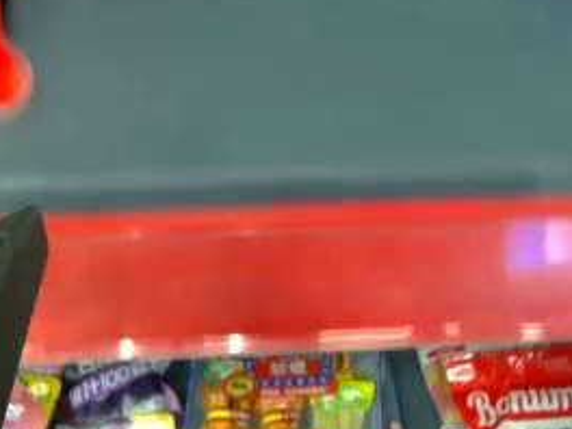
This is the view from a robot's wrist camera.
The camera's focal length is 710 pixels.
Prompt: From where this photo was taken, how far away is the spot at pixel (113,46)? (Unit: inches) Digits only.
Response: 9.2

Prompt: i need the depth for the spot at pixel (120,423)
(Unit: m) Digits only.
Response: 0.551

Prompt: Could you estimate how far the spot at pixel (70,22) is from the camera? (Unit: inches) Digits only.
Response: 9.6

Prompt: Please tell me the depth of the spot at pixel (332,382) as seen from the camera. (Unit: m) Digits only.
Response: 0.547

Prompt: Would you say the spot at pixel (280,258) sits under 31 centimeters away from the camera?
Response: yes

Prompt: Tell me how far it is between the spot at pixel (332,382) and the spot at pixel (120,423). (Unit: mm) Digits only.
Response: 171

